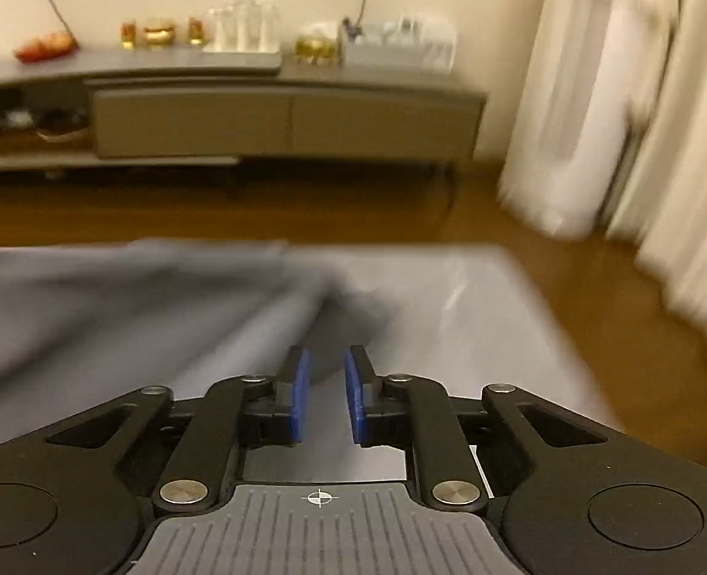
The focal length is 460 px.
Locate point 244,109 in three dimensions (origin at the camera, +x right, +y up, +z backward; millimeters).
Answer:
(-308, 508, -1218)

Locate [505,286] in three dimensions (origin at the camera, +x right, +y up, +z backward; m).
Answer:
(0.150, 0.000, -0.435)

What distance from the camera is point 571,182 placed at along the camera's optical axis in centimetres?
152.3

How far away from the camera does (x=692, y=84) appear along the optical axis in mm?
1170

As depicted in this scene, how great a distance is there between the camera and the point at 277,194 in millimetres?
1476

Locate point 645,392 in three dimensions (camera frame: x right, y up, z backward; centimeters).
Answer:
(78.6, -29.0, -103.6)

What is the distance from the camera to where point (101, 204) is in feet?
4.309

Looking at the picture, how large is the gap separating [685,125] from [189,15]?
1797 mm

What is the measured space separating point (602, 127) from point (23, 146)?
1.979m

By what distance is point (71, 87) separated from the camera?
1284 millimetres

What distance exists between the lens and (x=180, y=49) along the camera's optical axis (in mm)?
1289

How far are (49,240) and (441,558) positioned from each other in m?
1.430

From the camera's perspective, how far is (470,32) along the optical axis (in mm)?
1533

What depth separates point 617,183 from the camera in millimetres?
1605

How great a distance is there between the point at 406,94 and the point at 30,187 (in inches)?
53.20

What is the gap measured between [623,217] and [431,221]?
0.830 metres

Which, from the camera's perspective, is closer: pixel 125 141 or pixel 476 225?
pixel 125 141

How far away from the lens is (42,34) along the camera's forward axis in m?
1.203

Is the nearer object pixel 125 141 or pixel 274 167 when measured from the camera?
pixel 125 141

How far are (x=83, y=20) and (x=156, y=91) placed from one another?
565 mm
